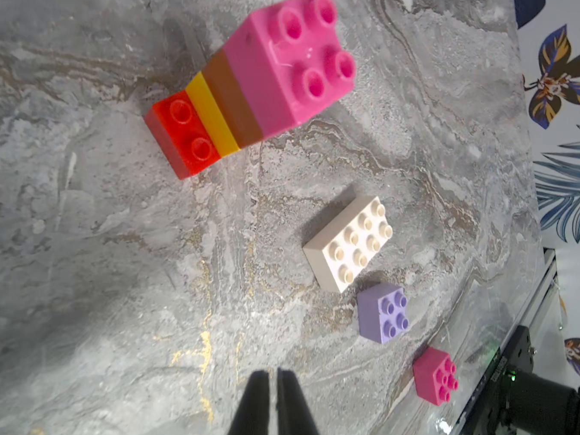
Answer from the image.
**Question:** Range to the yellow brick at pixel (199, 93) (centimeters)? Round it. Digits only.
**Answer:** 11

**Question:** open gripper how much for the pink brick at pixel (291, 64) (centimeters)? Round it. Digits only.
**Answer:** 4

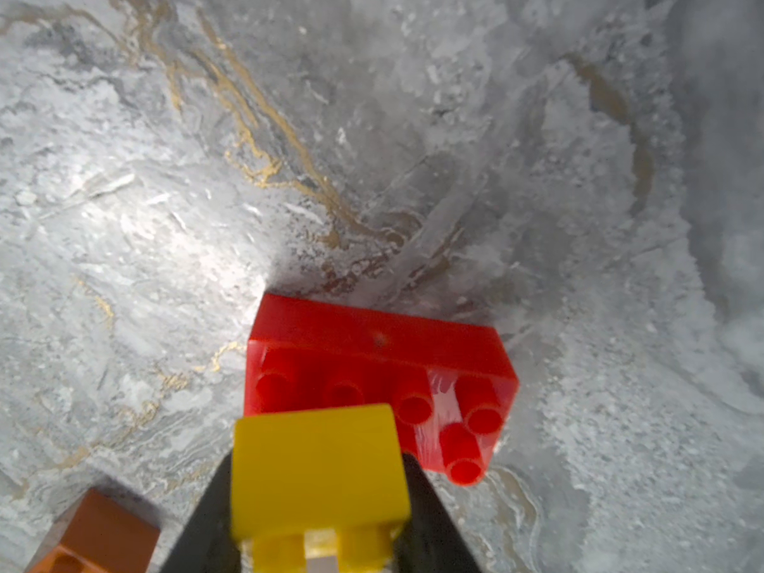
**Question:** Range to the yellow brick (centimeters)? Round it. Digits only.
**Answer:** 7

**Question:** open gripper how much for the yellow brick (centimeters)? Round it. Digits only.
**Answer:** 3

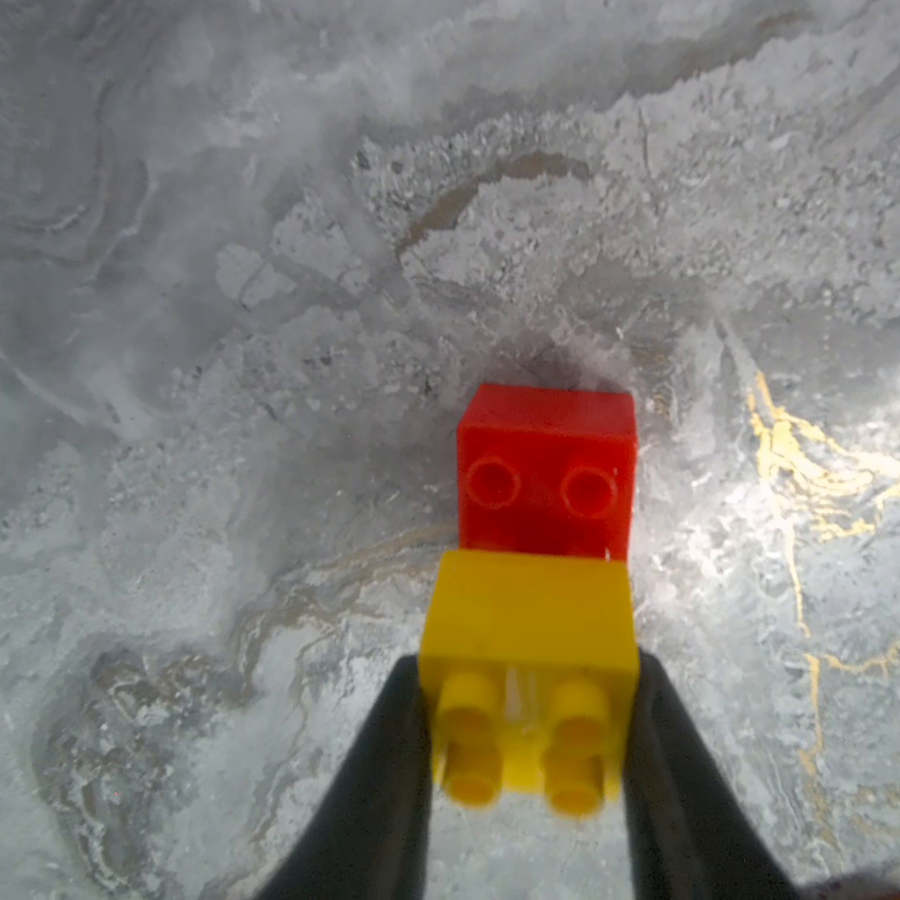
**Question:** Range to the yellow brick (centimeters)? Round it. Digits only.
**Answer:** 8

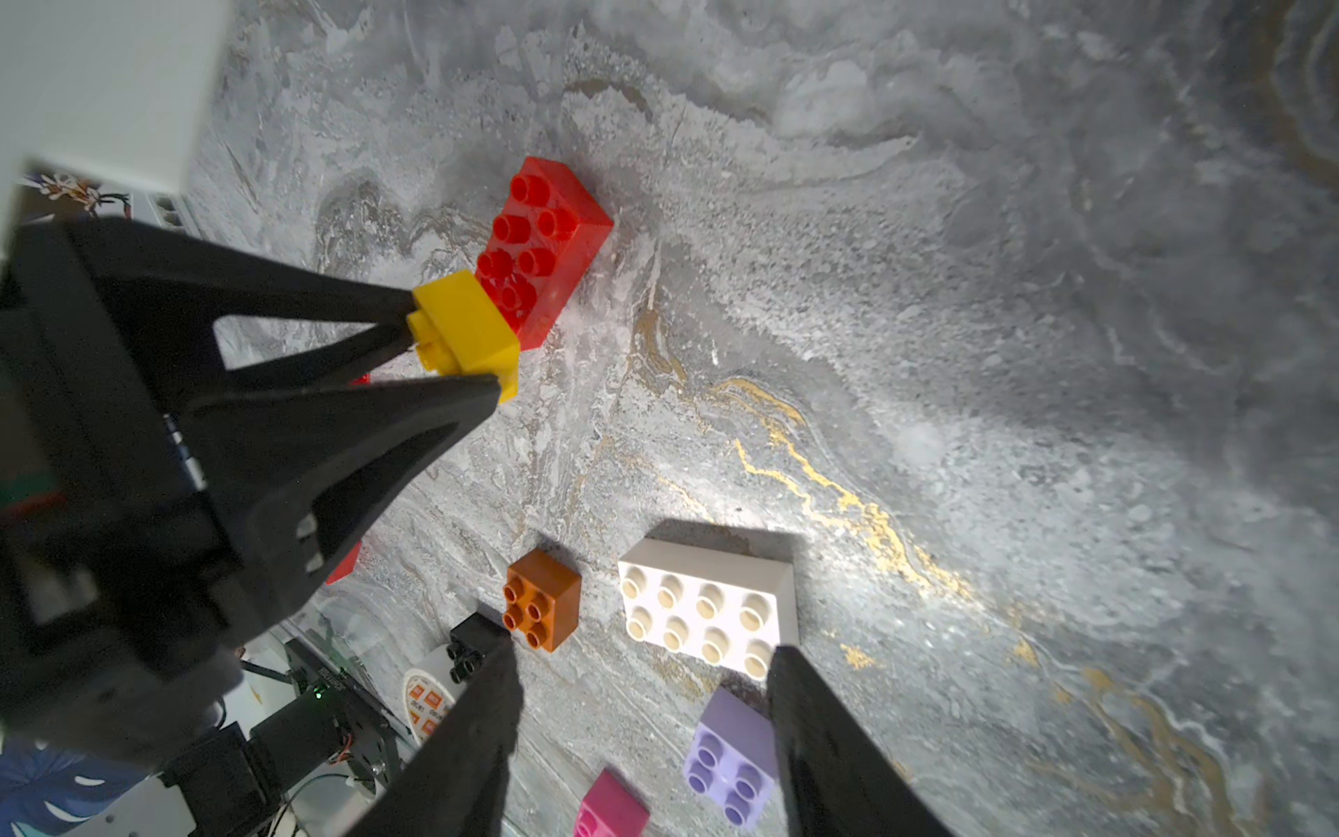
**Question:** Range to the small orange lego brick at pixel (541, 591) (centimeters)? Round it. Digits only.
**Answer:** 22

